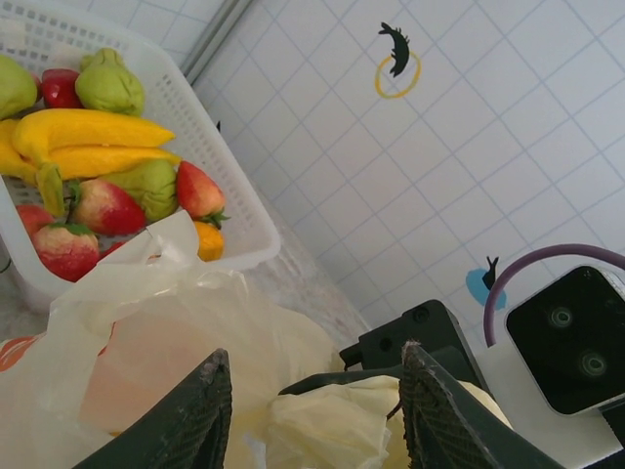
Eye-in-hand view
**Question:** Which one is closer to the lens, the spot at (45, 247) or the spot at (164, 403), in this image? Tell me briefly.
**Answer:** That's the spot at (164, 403).

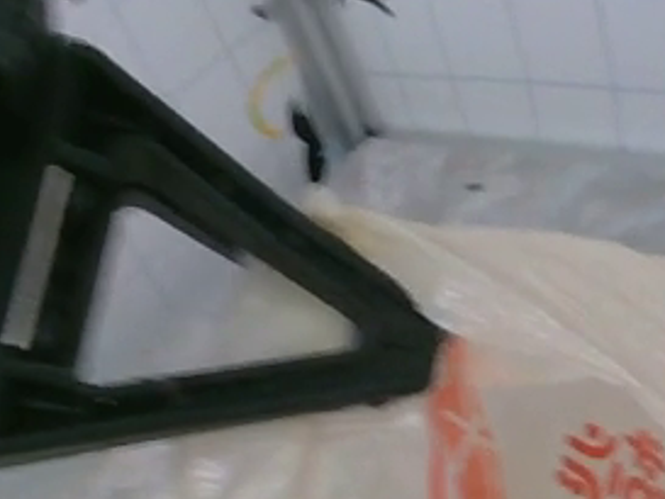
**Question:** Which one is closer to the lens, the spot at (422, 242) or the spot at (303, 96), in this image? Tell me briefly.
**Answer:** That's the spot at (422, 242).

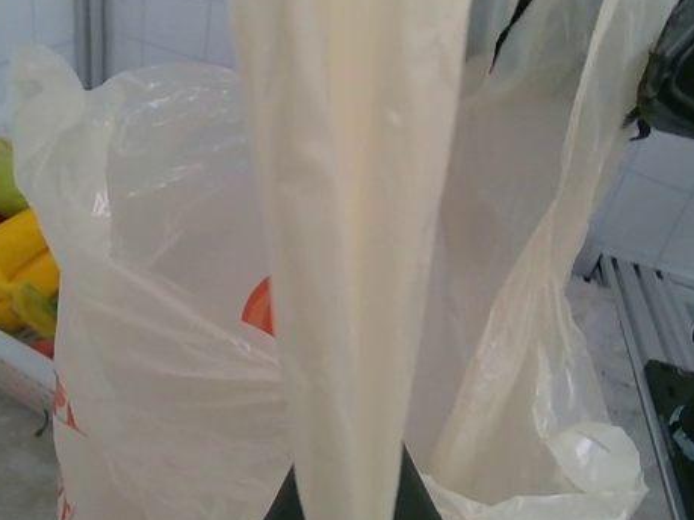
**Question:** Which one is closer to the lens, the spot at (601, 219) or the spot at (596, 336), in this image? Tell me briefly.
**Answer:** That's the spot at (596, 336).

